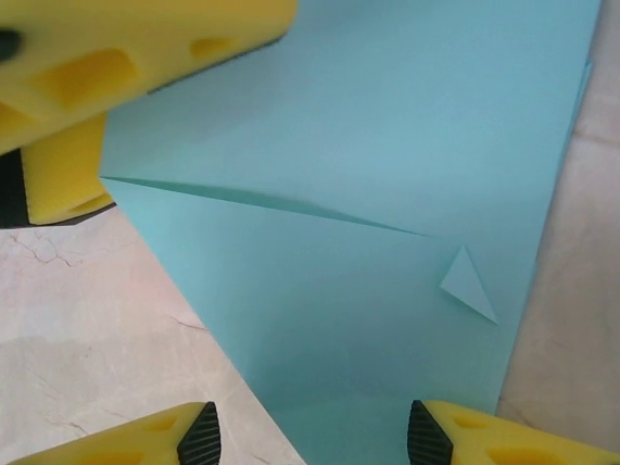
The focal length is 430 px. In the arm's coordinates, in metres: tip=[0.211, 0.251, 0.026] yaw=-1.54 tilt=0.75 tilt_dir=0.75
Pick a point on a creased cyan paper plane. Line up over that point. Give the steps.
Creased cyan paper plane: at (339, 190)
Spot straight below the gripper: (343, 408)
Error right in the picture ≈ 0.006 m
Error up in the picture ≈ 0.052 m
Picture right, in the arm's axes = (cos(yaw), sin(yaw)) = (cos(-1.54), sin(-1.54)) = (0.031, -1.000)
Picture up, in the arm's axes = (-sin(yaw), cos(yaw)) = (1.000, 0.031)
Move = error right × picture right + error up × picture up = 0.006 × (0.031, -1.000) + 0.052 × (1.000, 0.031) = (0.052, -0.004) m
Goal = tip + move = (0.211, 0.251) + (0.052, -0.004) = (0.263, 0.247) m
Distance to move = √(0.052² + (-0.004)²) = 0.052 m
Lined up to begin with (within 0.02 m)? 0.052 ≥ 0.02, so no
